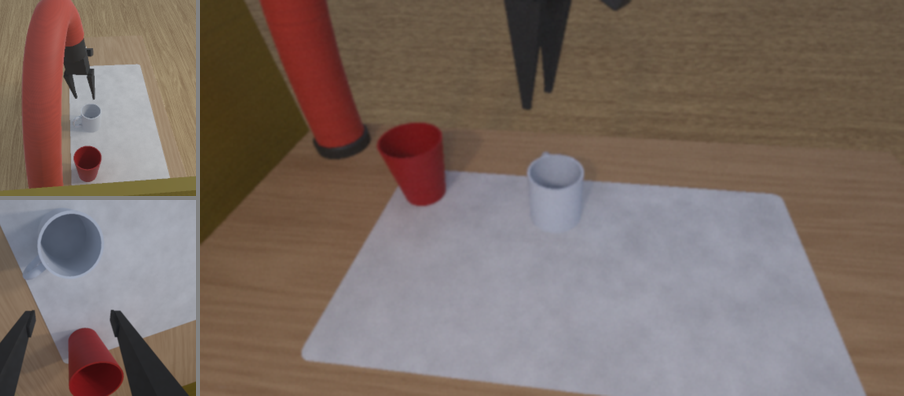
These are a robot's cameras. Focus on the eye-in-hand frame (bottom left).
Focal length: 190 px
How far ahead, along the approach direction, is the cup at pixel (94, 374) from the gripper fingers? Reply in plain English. Counting only the direction the gripper points, the cup at pixel (94, 374) is ahead of the jaw tips by 11.9cm.
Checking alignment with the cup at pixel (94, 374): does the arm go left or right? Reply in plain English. To reach the cup at pixel (94, 374), the hand has to go right.
